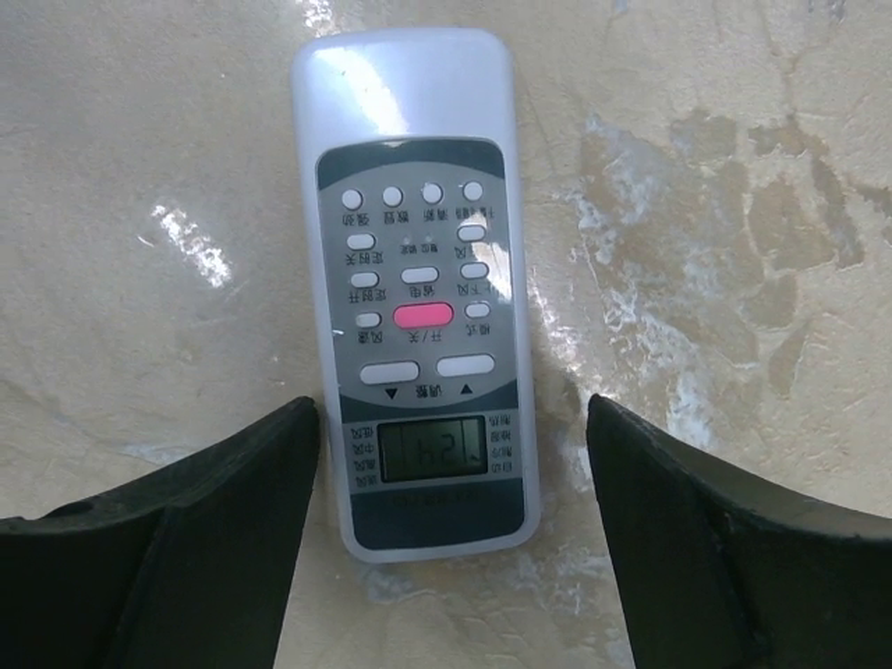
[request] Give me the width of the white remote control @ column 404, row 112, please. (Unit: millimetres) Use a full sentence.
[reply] To fit around the white remote control @ column 404, row 112, the fingers should spread 51 millimetres.
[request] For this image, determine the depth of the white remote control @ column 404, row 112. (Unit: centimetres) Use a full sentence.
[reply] The range from the camera to the white remote control @ column 404, row 112 is 12.9 centimetres.
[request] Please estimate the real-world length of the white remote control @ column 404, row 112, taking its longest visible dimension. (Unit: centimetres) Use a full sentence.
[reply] The estimate for the length of the white remote control @ column 404, row 112 is 13.1 centimetres.
